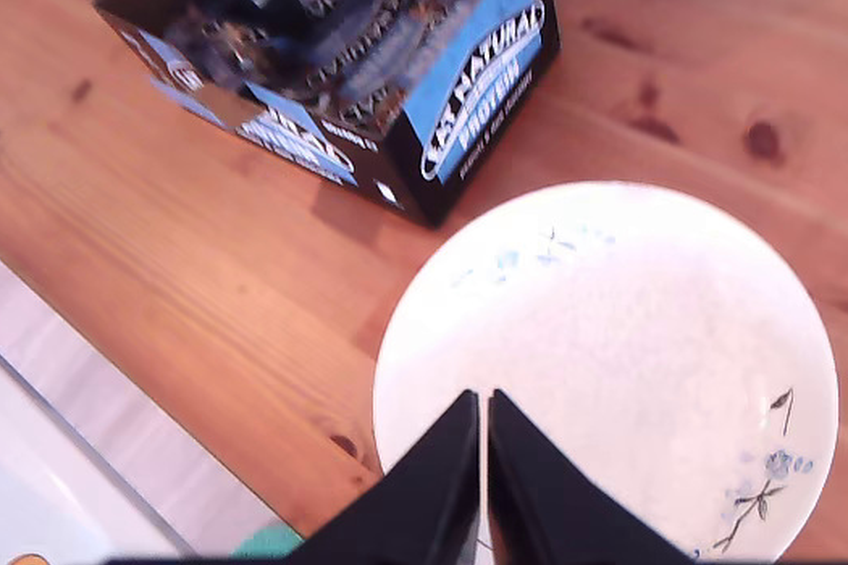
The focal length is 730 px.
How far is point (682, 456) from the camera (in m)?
0.316
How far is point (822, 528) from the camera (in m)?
0.299
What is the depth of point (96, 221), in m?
0.483
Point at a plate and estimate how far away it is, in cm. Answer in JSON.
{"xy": [622, 352], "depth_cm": 34.5}
